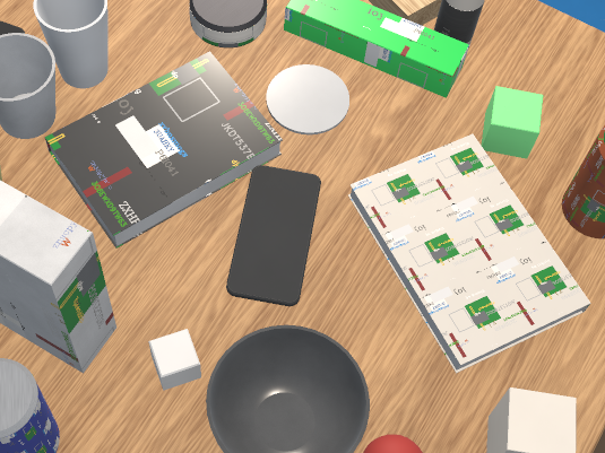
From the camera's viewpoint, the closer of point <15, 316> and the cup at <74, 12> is point <15, 316>.
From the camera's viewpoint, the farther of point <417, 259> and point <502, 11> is point <502, 11>.
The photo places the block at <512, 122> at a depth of 1.014 m.
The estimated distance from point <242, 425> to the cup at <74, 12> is 0.462 m.
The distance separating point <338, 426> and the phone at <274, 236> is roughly 0.200 m.
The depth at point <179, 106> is 1.024 m.
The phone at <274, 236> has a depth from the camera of 0.981 m.
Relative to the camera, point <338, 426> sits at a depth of 0.887 m.
